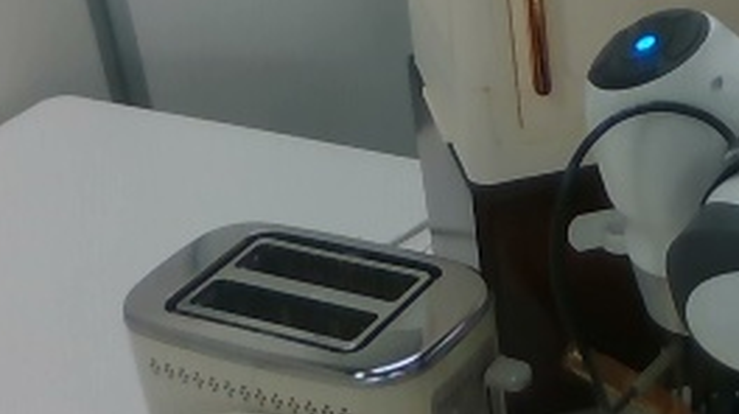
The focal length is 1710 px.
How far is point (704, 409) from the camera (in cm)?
102.9
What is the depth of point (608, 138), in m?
0.887
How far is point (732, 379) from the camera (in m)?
0.997
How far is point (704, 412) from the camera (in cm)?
102.9
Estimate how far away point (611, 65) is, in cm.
87.6
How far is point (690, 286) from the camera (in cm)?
81.6
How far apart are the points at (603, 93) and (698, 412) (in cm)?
24.3
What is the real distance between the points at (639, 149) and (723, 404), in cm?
20.8
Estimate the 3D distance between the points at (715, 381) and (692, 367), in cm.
1.5
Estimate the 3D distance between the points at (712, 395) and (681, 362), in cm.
2.7
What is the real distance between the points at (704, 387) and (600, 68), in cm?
22.4
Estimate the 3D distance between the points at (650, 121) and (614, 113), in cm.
2.0
